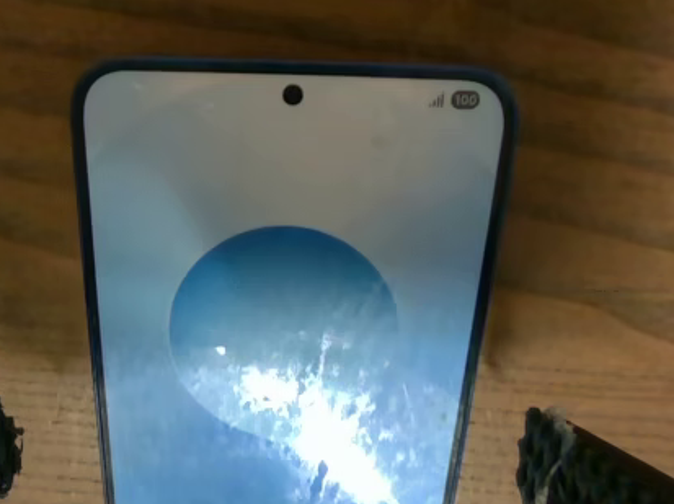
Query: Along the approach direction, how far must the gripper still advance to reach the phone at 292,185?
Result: about 24mm
